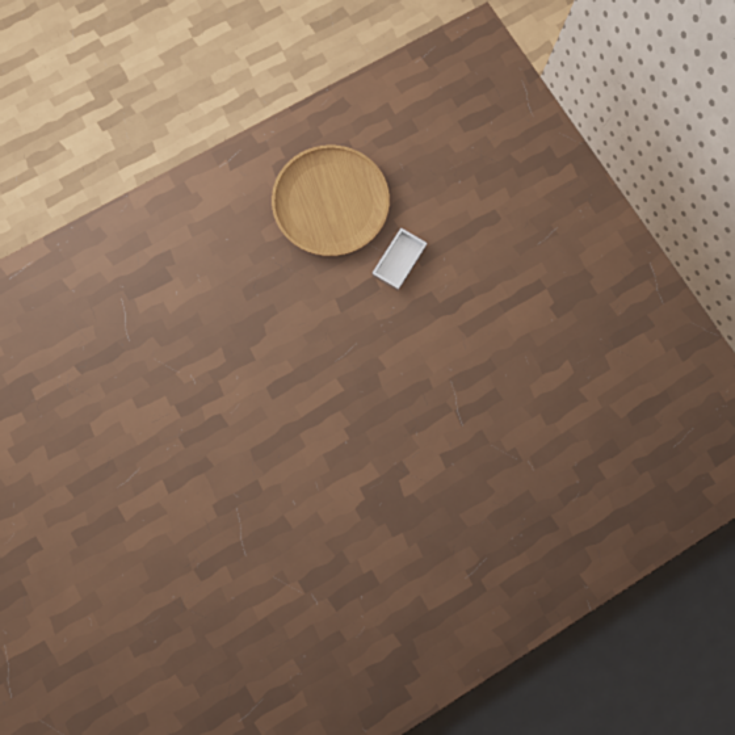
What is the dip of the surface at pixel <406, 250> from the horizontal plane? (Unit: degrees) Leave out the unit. 0
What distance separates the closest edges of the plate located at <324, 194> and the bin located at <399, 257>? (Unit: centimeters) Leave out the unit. 2
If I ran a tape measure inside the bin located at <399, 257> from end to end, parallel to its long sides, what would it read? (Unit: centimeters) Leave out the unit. 7
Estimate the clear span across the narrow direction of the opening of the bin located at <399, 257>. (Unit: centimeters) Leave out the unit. 3
